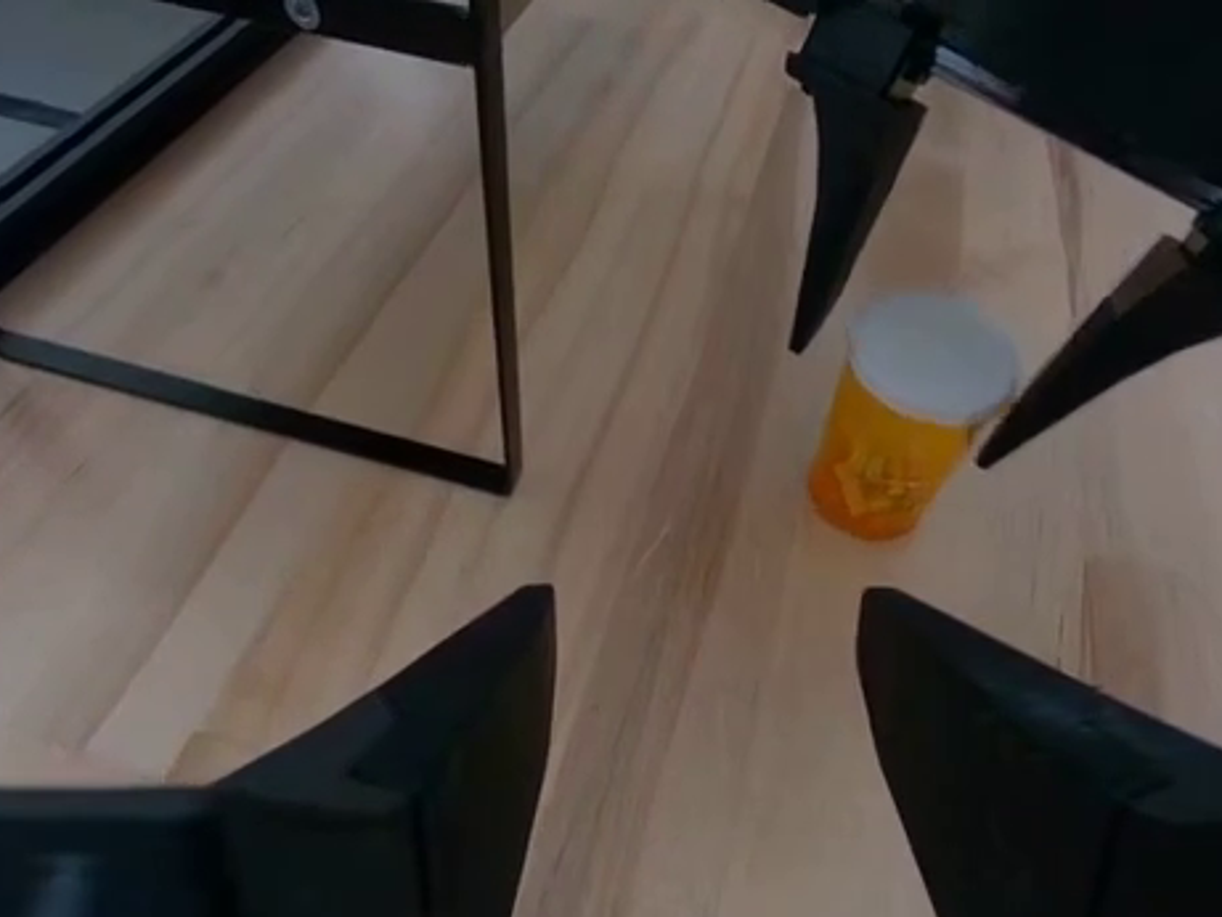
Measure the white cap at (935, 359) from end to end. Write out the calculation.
Physical size ≈ 4.5 cm
Endpoints: (852, 359), (1016, 359)
Size in pixels = 1016 - 852 = 164 px
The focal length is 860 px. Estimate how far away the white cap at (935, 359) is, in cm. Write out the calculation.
Depth = focal length * physical size / size in pixels = 860 * 4.5 / 164 = 23.6 cm
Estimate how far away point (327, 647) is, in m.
0.232
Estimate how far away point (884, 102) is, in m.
0.198
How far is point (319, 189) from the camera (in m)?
0.355
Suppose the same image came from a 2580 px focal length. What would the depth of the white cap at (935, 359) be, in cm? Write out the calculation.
Depth = focal length * physical size / size in pixels = 2580 * 4.5 / 164 = 70.8 cm
